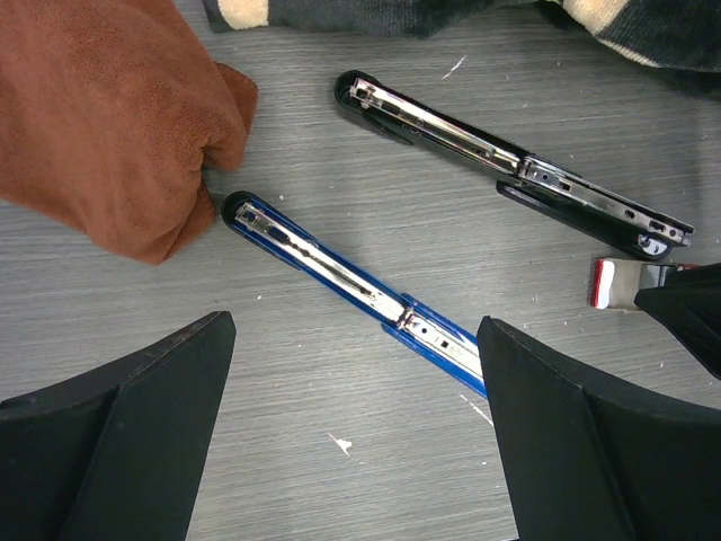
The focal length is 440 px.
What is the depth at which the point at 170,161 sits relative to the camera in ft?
0.715

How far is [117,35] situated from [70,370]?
0.722 ft

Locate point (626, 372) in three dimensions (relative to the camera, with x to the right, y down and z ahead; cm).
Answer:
(21.9, 8.2, 35.9)

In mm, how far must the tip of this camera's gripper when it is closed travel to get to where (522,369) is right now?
59

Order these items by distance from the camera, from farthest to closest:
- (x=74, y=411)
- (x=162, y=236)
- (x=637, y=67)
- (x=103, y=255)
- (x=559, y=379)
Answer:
1. (x=637, y=67)
2. (x=103, y=255)
3. (x=162, y=236)
4. (x=559, y=379)
5. (x=74, y=411)

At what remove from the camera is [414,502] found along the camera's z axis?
13.46 inches

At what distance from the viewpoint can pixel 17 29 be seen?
22.4cm

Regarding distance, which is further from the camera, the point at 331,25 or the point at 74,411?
the point at 331,25

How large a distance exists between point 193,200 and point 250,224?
1.59 inches

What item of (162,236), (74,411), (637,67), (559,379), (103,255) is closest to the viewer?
(74,411)

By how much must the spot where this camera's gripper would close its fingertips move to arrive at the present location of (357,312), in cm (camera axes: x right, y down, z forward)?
(0.0, 1.3, 17.8)

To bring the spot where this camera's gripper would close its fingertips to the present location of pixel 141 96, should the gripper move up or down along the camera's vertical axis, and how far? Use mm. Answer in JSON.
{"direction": "up", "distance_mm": 103}

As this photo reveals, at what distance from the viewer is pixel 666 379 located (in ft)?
1.195

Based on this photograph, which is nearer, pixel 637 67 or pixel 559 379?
pixel 559 379

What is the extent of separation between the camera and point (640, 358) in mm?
360

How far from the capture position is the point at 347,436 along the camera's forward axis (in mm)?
332

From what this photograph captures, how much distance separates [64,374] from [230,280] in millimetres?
131

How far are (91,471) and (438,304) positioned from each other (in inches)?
11.18

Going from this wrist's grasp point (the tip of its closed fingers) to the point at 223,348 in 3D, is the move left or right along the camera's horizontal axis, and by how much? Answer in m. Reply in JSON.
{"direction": "left", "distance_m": 0.041}

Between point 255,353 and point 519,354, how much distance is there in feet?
0.794

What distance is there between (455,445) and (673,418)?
30.4 cm

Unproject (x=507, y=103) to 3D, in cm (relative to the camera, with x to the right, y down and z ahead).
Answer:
(11.1, -12.8, 33.3)

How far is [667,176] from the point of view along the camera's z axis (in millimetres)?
354

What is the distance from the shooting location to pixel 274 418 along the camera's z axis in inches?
12.77

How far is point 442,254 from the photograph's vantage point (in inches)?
13.12

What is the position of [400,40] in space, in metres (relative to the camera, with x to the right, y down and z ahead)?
(0.029, -0.169, 0.319)

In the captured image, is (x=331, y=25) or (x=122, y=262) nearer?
(x=331, y=25)
